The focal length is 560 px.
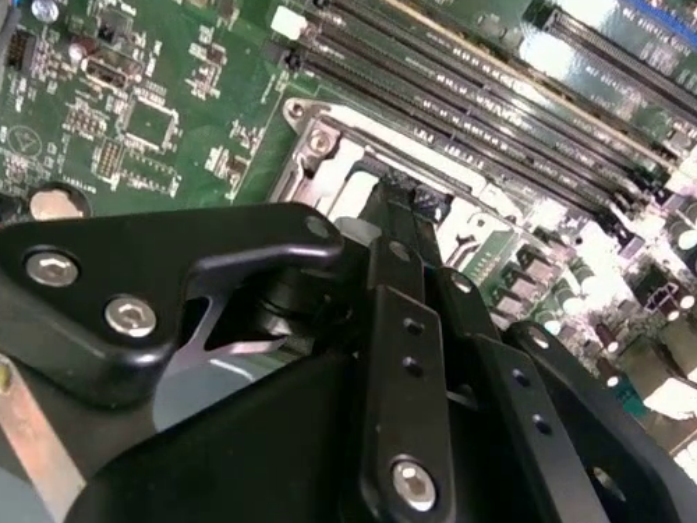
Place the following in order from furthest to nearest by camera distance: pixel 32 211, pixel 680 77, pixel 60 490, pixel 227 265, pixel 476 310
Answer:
pixel 32 211 > pixel 680 77 > pixel 476 310 > pixel 227 265 > pixel 60 490

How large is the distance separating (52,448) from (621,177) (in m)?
0.206

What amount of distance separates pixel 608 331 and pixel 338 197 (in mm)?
138

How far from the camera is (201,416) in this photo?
2.72 inches

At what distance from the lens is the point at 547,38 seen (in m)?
0.183

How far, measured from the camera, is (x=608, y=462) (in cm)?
9.4

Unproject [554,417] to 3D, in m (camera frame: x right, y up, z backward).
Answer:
(0.032, -0.024, -0.086)

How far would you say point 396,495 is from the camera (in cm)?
6.1

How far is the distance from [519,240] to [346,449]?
0.175 meters

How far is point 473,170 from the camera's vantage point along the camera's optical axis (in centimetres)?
20.9

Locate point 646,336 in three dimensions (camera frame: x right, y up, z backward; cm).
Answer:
(13.6, -3.4, -25.1)

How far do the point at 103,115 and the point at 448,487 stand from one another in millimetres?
185

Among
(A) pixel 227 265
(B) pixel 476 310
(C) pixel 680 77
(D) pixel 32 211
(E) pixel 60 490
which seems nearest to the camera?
(E) pixel 60 490

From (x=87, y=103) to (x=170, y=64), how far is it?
0.115 feet

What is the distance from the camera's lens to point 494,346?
0.098 m

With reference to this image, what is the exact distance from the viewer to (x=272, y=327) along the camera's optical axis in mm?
108

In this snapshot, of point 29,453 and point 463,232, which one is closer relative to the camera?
point 29,453

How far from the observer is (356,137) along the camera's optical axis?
19.9 cm

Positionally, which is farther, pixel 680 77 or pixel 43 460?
pixel 680 77

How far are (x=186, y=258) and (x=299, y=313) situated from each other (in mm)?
30

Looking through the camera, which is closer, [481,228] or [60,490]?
[60,490]

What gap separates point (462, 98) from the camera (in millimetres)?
192

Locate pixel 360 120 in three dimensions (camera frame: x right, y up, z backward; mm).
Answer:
(4, 50, -197)
